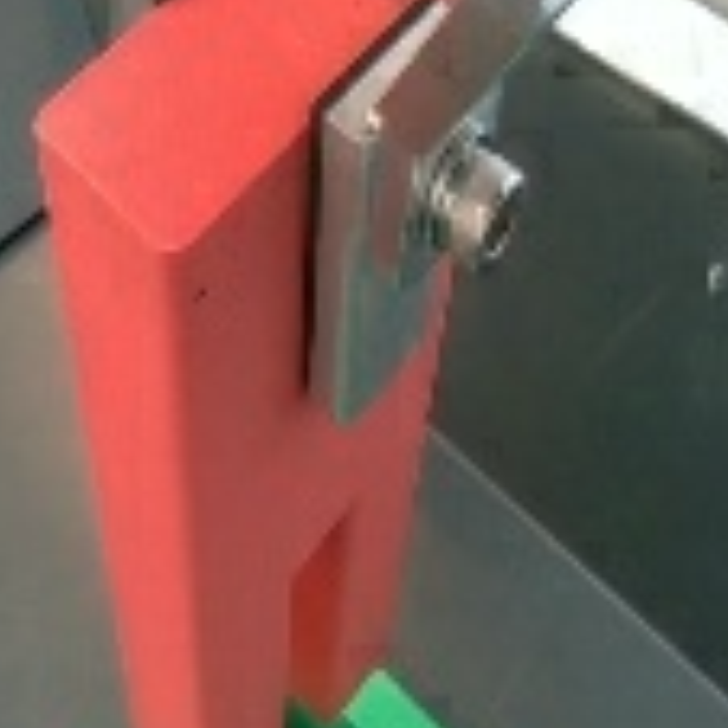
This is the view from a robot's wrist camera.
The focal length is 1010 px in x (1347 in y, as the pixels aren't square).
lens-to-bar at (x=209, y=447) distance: 128 mm
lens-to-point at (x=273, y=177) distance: 112 mm
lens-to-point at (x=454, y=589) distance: 450 mm
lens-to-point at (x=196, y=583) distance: 144 mm
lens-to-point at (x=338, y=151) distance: 113 mm
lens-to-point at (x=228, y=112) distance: 113 mm
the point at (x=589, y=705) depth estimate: 426 mm
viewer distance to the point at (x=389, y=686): 366 mm
